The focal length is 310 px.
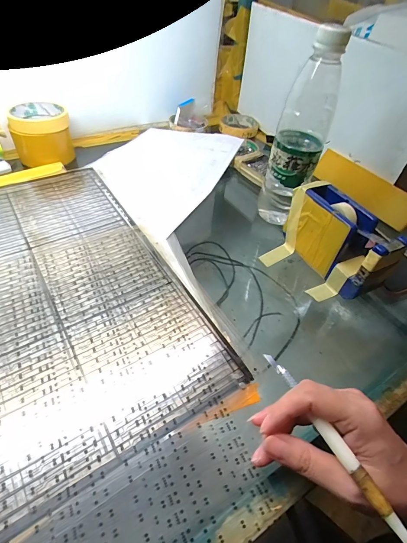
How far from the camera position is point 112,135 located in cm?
63.1

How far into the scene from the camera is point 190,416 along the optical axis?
24.8 cm

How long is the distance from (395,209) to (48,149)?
22.27 inches

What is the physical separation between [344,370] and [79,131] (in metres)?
0.668

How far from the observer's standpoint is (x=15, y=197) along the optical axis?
444 mm

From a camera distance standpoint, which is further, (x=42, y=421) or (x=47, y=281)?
(x=47, y=281)

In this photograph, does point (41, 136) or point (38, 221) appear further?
point (41, 136)

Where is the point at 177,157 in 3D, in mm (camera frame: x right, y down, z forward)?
(-48, -212, 568)

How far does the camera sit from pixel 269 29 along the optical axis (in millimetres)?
589

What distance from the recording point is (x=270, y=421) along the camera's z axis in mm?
211

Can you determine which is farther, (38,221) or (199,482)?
(38,221)

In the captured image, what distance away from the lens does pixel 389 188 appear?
1.571 feet

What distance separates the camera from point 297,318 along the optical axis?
1.758 feet

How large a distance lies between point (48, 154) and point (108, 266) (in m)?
0.270

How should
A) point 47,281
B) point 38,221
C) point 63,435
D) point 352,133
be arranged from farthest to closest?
point 352,133 → point 38,221 → point 47,281 → point 63,435

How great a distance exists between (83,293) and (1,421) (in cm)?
13.5

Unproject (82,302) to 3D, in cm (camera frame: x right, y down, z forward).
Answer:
(-12.8, 3.3, 32.2)

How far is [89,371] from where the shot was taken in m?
0.269

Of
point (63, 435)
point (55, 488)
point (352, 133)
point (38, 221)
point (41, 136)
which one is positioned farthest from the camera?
point (352, 133)

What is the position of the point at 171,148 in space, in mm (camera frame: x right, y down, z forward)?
(-62, -238, 588)

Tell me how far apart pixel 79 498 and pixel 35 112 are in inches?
22.44

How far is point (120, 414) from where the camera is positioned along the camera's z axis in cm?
24.6

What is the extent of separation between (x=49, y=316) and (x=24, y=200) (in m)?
0.225
